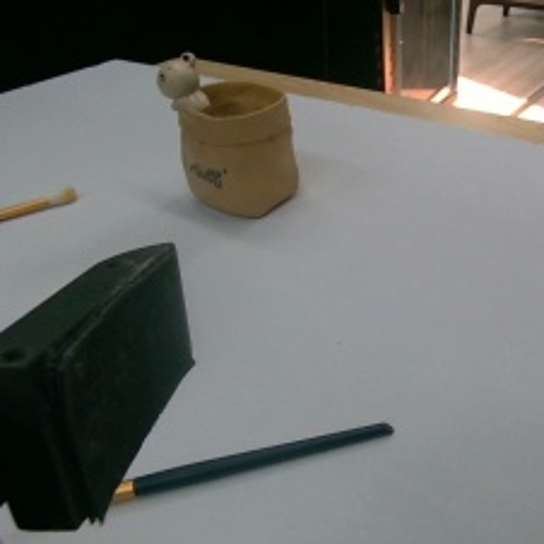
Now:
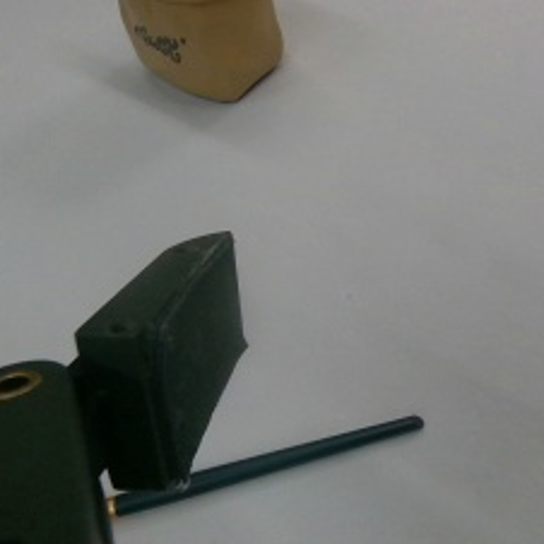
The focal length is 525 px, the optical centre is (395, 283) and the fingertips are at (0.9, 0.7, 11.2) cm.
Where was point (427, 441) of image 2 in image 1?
[397, 447]
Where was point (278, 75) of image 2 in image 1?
[294, 201]
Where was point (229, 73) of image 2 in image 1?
[257, 195]
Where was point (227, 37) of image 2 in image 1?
[257, 168]
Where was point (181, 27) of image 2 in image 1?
[224, 161]
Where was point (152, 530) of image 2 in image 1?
[157, 510]
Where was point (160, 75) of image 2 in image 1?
[205, 202]
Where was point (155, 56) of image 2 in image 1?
[203, 185]
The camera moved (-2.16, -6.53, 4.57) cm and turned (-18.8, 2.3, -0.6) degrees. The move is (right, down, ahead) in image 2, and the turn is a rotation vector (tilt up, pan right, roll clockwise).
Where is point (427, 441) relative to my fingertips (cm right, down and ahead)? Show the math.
Same point in image 1: (397, 447)
Lens distortion: small
With the camera's turn undone = (397, 447) rotated by (18.8, -2.3, 0.6) degrees = (375, 270)
Shift in y = 270 − 441 = -171 px
Pixels from centre = 270 − 283 = -13 px
Depth = (focal length × move down − pixels from centre × move ahead) ÷ shift = (525 × (-6.53) − (-13) × 4.57) ÷ (-171) = (-3428.25 − (-59.41)) ÷ (-171) = -3368.84 ÷ (-171) = 19.7 cm
Right of the camera = (x − centre x) × depth ÷ focal length = (427 − 395) × 19.7 ÷ 525 = 1.2 cm
Down from the camera = (y − centre y) × depth ÷ focal length = (441 − 283) × 19.7 ÷ 525 = 5.9 cm
Offset = (right, down, depth) − fingertips = (1.2, 5.9, 19.7) − (0.9, 0.7, 11.2) = (0.3, 5.2, 8.5) cm
Would closing now pinch that exact spot? no
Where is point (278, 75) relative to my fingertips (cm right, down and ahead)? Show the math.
Same point in image 1: (294, 201)
Lens distortion: small
With the camera's turn undone = (294, 201) rotated by (18.8, -2.3, 0.6) degrees = (261, 4)
Shift in y = 4 − 75 = -71 px
Pixels from centre = 4 − 283 = -279 px
Depth = (focal length × move down − pixels from centre × move ahead) ÷ shift = (525 × (-6.53) − (-279) × 4.57) ÷ (-71) = (-3428.25 − (-1275.03)) ÷ (-71) = -2153.22 ÷ (-71) = 30.3 cm
Right of the camera = (x − centre x) × depth ÷ focal length = (278 − 395) × 30.3 ÷ 525 = -6.8 cm
Down from the camera = (y − centre y) × depth ÷ focal length = (75 − 283) × 30.3 ÷ 525 = -12.0 cm
Offset = (right, down, depth) − fingertips = (-6.8, -12.0, 30.3) − (0.9, 0.7, 11.2) = (-7.7, -12.7, 19.1) cm
Would closing now pinch that exact spot? no
